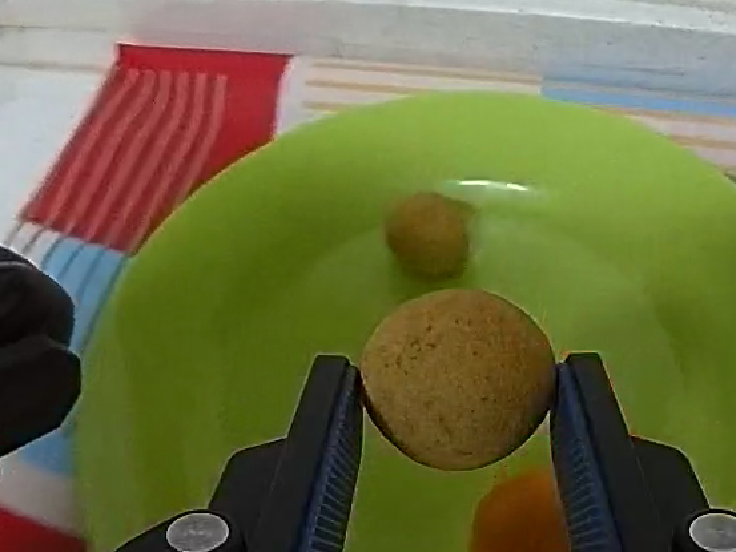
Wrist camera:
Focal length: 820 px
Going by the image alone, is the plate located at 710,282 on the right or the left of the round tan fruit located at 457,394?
right
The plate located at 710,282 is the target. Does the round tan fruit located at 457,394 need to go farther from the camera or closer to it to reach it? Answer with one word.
farther
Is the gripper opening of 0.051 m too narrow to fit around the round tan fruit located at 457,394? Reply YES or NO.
NO
